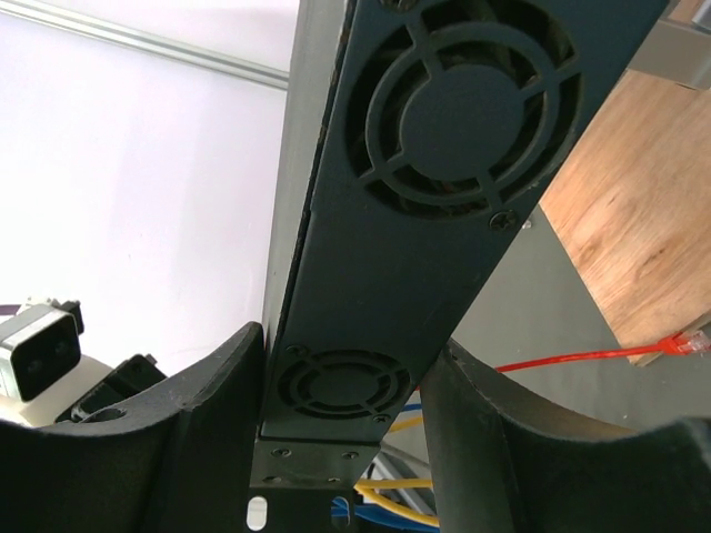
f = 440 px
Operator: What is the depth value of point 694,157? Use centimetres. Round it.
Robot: 32
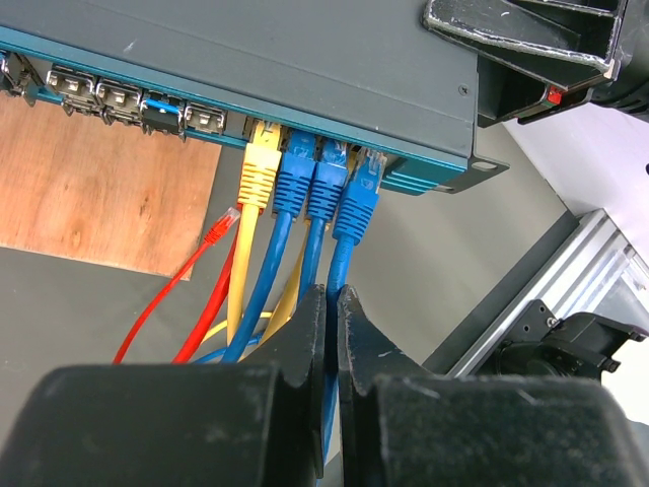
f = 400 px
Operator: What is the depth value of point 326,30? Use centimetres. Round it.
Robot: 15
